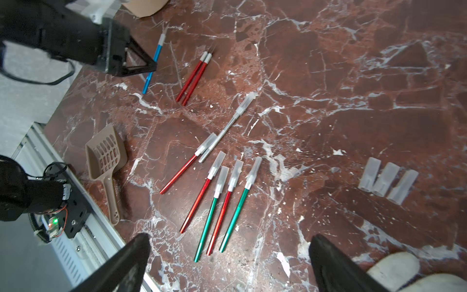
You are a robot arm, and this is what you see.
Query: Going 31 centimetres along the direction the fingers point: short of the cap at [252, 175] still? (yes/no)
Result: No
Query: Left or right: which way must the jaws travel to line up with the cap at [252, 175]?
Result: Right
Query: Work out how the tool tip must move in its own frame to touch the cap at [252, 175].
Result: Right 3.5 centimetres, down 5.9 centimetres, forward 14.2 centimetres
